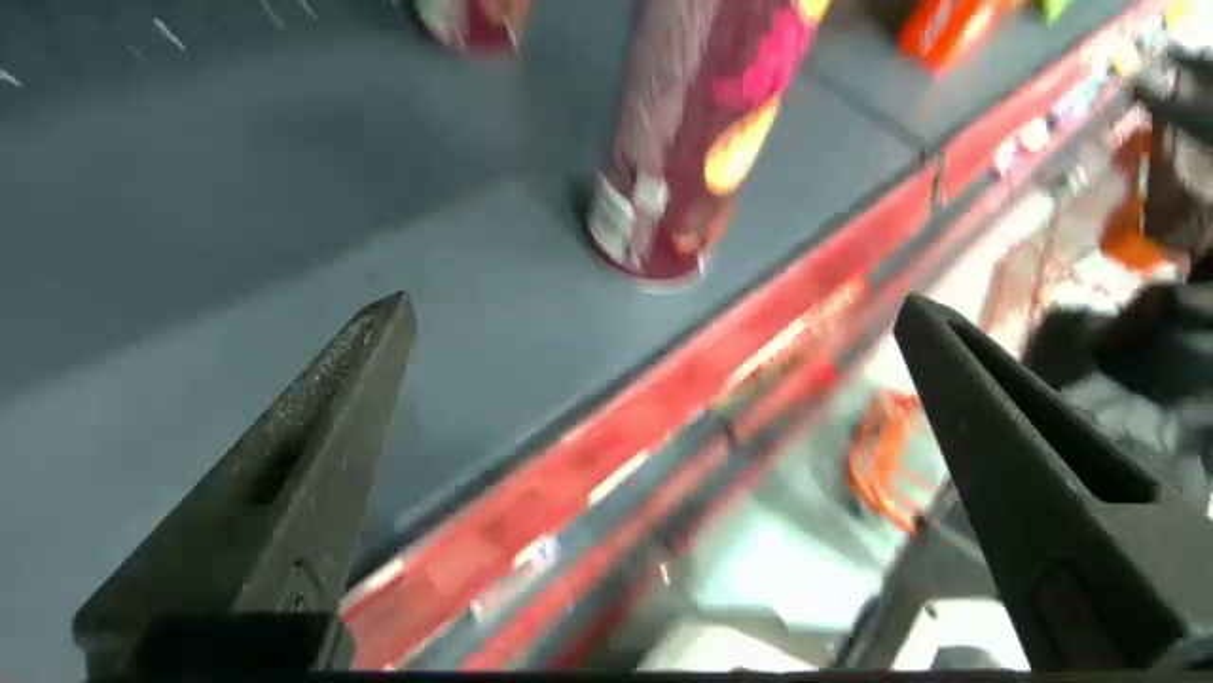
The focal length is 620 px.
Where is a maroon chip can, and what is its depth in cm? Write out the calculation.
Position in the image: (474, 27)
Opposite edges: (425, 27), (520, 27)
Apparent span = 520 - 425 = 95 px
Physical span ≈ 5.3 cm
Distance from the camera = focal length × physical span / apparent span = 620 × 5.3 / 95 = 34.6 cm
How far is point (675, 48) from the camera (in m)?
0.20
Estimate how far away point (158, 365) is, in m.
0.21
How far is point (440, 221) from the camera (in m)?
0.28
